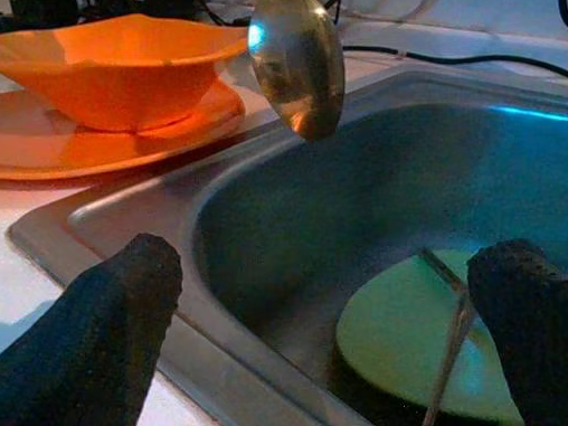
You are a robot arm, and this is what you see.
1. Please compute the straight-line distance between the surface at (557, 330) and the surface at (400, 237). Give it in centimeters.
about 40.3 cm
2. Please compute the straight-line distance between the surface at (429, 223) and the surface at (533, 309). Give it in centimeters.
about 40.2 cm
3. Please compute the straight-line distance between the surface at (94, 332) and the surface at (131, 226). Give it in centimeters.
about 18.5 cm
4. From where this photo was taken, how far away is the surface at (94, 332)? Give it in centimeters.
about 6.7 cm
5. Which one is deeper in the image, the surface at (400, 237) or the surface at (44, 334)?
the surface at (400, 237)
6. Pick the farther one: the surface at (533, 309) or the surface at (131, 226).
the surface at (131, 226)
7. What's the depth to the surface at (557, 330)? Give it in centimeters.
about 7.3 cm
